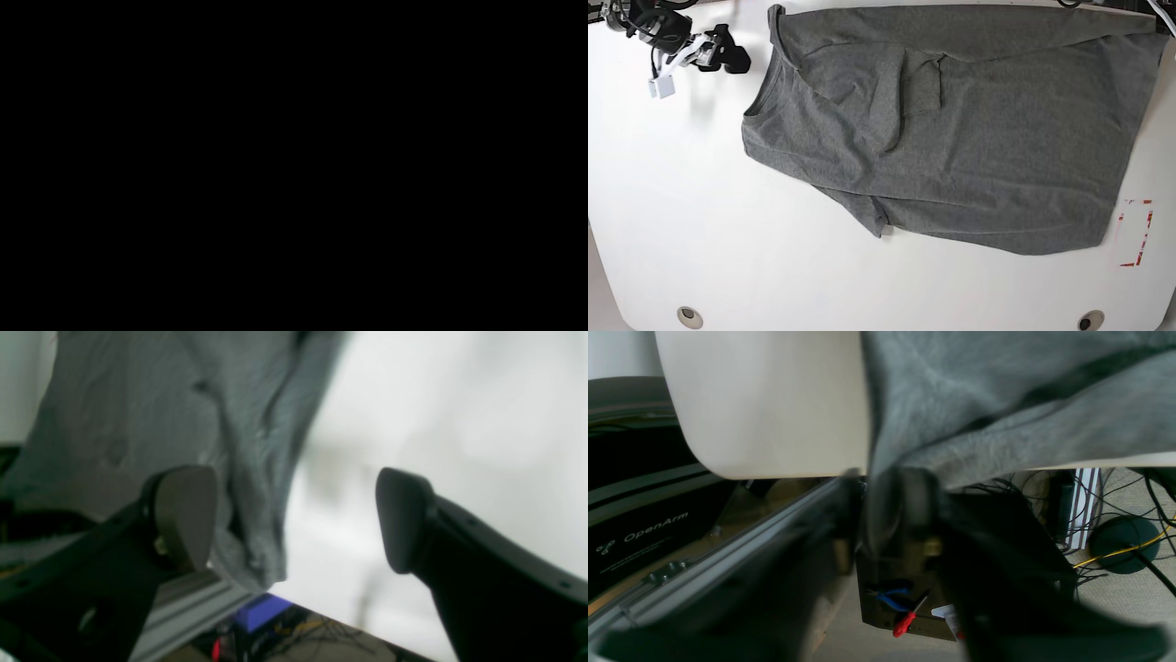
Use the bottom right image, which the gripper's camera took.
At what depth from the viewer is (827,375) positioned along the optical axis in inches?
8.14

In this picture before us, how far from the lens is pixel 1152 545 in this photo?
84.2cm

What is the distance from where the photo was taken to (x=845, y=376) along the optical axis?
0.668 feet

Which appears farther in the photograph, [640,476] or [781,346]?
[640,476]

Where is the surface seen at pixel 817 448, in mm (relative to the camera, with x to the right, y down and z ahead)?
(-64, -47, 231)

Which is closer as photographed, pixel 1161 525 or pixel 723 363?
pixel 723 363

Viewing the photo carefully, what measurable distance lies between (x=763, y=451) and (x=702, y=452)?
7.3cm

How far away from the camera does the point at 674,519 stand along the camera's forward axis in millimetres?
1030

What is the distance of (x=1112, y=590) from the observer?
94.1 centimetres

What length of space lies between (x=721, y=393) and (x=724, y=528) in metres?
1.492

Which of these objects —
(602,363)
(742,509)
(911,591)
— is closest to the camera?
(602,363)

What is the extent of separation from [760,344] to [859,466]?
133 millimetres

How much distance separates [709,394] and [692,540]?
1.421m

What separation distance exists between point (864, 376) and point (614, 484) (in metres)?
1.035

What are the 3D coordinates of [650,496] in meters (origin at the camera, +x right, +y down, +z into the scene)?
(-0.813, -0.008, 0.845)

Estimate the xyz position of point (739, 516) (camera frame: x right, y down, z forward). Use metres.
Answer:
(-0.840, 0.102, 1.419)

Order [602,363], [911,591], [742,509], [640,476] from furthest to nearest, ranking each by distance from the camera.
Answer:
[742,509] → [640,476] → [911,591] → [602,363]

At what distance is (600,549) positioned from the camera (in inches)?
31.74

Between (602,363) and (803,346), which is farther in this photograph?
(602,363)

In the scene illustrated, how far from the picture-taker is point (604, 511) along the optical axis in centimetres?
73.1

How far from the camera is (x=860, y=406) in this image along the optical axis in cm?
20.8

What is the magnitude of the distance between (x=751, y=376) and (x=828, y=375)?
0.247 feet

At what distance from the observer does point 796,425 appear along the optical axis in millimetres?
228
